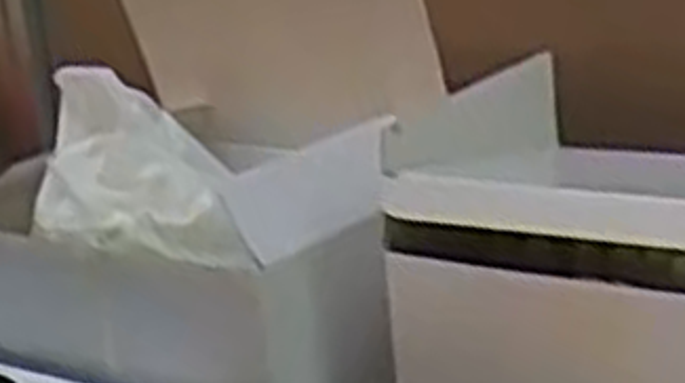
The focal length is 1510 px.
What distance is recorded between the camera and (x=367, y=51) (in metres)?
0.893

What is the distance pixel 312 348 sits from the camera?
0.798m

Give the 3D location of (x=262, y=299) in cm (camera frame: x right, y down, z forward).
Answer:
(-4.1, 5.5, 77.1)

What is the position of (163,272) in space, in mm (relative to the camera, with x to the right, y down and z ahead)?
(-95, 43, 798)

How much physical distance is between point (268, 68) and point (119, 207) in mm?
167

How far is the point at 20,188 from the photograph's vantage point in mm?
889

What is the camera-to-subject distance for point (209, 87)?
1011 mm

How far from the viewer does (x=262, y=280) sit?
772 millimetres

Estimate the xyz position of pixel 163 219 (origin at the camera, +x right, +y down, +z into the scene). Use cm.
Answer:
(-10.1, 1.6, 85.0)

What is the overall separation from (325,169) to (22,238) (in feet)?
0.623

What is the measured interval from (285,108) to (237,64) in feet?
0.157

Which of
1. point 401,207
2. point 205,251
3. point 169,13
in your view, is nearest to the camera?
point 401,207

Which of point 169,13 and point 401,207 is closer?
point 401,207

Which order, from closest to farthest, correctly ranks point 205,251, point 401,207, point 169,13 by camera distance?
point 401,207 → point 205,251 → point 169,13

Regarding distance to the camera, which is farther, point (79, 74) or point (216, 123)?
point (216, 123)

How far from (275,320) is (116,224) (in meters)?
0.130

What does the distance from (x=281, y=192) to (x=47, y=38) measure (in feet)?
1.533

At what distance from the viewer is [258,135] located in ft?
3.339

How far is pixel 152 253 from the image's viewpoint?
0.806 metres

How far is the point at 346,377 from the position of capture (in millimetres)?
815

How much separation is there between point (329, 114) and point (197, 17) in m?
0.113

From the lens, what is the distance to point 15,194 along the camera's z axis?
89.0 centimetres

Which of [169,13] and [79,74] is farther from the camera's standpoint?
[169,13]
